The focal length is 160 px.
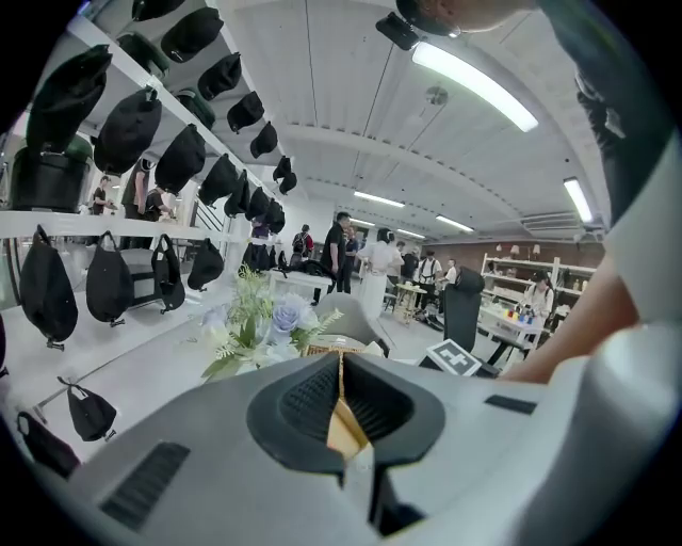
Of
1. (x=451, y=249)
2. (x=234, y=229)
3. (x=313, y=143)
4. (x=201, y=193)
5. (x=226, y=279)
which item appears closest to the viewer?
(x=201, y=193)

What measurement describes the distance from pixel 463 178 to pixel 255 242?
341.4cm

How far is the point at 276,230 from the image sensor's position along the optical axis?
1.578 metres

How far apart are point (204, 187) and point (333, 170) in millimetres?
3479

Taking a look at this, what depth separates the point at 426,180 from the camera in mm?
2805

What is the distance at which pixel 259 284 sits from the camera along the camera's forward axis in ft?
0.843

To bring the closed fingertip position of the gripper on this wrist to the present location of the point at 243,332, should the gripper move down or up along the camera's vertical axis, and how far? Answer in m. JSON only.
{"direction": "down", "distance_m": 0.037}

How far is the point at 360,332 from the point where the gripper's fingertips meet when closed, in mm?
945

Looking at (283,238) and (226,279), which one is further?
(283,238)

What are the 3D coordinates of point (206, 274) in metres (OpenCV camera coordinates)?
(-0.634, 0.005, 0.639)

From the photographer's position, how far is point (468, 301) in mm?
1008

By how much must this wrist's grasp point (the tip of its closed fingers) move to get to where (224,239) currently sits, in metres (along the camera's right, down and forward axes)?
(-0.681, -0.253, 0.705)

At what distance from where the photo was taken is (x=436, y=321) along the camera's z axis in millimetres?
3047

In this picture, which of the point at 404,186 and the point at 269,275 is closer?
the point at 269,275

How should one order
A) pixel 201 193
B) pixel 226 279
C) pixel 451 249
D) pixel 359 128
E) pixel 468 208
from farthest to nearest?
pixel 451 249, pixel 468 208, pixel 359 128, pixel 226 279, pixel 201 193

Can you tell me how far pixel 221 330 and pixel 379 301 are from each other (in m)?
2.337

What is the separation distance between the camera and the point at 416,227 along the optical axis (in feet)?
16.549

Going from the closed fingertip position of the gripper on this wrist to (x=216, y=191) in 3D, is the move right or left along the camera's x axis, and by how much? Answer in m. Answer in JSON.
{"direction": "left", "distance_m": 0.570}

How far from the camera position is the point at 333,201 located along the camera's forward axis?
16.236ft

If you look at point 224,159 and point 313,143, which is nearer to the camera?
point 224,159

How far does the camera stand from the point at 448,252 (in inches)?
185.37

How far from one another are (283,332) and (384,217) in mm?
5450

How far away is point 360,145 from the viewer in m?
2.118

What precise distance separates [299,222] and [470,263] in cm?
544.4

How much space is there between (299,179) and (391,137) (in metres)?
2.821

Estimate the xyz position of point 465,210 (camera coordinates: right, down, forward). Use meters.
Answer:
(3.298, -1.657, 3.444)

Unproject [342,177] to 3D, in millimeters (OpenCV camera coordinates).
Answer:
(76, -2392, 3658)
